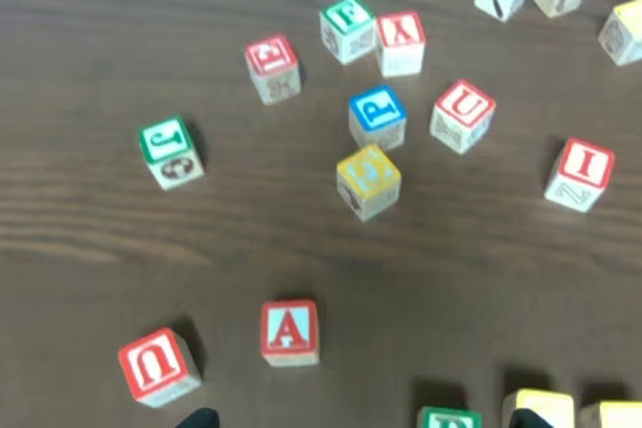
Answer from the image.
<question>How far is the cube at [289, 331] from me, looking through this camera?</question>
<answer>Maybe 29.6 cm.</answer>
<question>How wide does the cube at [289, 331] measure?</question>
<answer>It measures about 3.1 cm.</answer>
